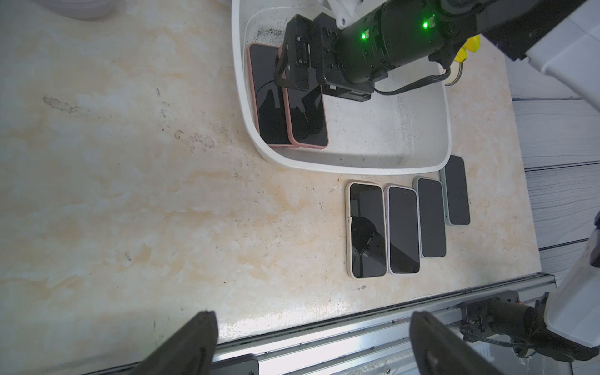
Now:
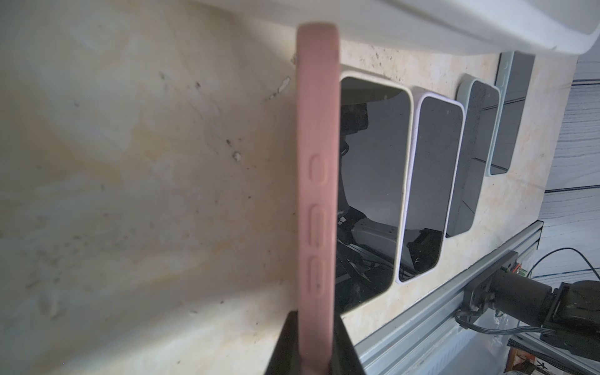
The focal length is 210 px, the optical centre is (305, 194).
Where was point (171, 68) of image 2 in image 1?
[308, 185]
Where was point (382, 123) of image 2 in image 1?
[371, 197]
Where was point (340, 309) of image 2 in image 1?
[361, 276]
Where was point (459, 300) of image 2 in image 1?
[458, 314]
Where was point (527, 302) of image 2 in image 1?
[513, 318]
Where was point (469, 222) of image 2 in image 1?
[443, 251]
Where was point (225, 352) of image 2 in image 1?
[315, 277]
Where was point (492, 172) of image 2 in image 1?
[453, 222]
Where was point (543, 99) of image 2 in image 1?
[492, 181]
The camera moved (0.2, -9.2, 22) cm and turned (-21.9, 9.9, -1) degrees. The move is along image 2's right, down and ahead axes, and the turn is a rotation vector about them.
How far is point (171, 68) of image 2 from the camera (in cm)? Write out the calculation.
Match in image 1: (308, 185)
Lens distortion: small, but non-square pixels can throw off triangulation
Estimated depth ≈ 7.9 cm
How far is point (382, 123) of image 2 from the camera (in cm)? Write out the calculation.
Match in image 1: (371, 197)
Lens distortion: small
Without the rotation = (371, 197) rotated by (21.9, -9.9, 1) degrees = (336, 115)
Parallax in x = 336 − 382 = -46 px
Pixels from centre = 336 − 305 = 31 px
Depth = (focal length × move right − pixels from centre × move ahead) / parallax = (210 × 0.2 − 31 × 22) / (-46) = (42 − 682) / (-46) = -640 / (-46) = 13.9 cm
